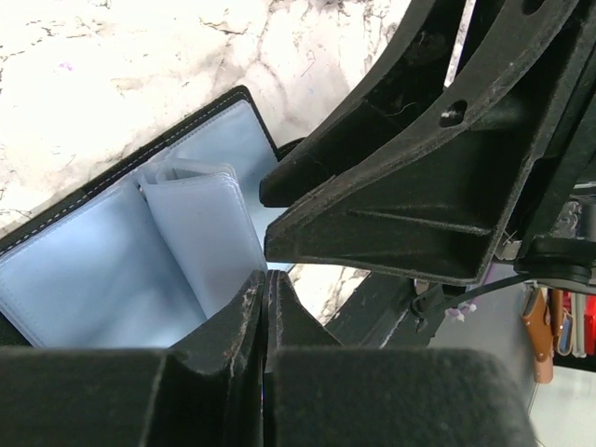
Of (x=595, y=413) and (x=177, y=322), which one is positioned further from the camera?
(x=595, y=413)

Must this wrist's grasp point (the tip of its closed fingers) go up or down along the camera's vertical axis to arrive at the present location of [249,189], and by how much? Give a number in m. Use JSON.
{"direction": "up", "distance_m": 0.038}

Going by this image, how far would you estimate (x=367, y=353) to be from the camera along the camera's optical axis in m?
0.034

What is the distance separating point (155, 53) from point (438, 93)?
120 mm

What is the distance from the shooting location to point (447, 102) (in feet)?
0.396

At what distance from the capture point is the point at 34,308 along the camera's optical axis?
134mm

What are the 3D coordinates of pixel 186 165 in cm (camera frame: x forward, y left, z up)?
(16.4, 4.6, 2.4)

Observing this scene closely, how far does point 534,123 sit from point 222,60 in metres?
0.145

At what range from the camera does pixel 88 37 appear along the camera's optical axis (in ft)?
0.500

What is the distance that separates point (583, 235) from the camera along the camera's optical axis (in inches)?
12.31

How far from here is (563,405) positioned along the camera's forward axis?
2.211 m

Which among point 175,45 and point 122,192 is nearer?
point 122,192

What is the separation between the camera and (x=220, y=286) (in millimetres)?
153

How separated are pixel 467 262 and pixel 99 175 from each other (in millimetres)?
145

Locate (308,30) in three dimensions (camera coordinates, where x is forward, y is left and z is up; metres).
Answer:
(0.248, -0.006, 0.119)

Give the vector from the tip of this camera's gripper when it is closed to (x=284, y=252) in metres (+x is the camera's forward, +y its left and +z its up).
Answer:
(0.003, -0.006, 0.010)

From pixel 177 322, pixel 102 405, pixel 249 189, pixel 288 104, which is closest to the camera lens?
pixel 102 405

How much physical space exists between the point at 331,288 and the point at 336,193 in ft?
0.497

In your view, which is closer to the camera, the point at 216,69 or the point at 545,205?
the point at 545,205

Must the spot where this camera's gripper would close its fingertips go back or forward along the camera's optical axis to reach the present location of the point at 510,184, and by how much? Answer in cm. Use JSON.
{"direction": "back", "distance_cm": 2.1}

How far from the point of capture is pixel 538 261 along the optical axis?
0.330 meters

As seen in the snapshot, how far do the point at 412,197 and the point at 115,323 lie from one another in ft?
0.402

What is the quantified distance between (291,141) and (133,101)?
0.098 m

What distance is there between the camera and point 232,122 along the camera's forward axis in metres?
0.198

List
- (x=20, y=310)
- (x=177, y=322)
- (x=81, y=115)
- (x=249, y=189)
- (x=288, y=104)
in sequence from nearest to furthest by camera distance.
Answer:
(x=20, y=310), (x=81, y=115), (x=177, y=322), (x=249, y=189), (x=288, y=104)

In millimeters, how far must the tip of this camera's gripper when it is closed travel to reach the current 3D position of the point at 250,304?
44

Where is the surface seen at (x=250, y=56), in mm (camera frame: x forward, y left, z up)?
(214, 26, 89)
